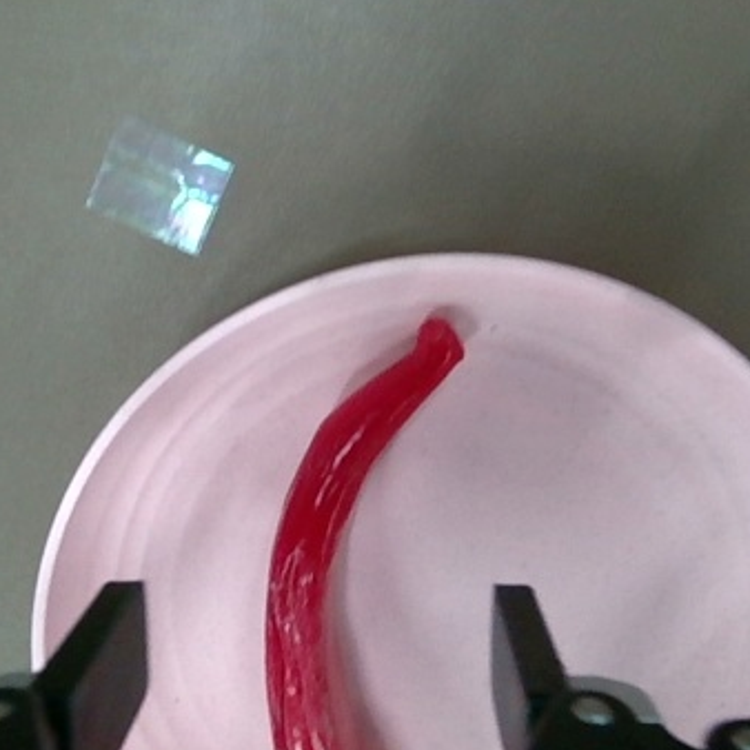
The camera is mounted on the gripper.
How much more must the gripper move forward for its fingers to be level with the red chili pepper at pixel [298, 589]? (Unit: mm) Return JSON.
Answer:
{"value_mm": 40}
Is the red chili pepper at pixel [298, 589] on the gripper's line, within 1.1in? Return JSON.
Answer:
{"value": true}
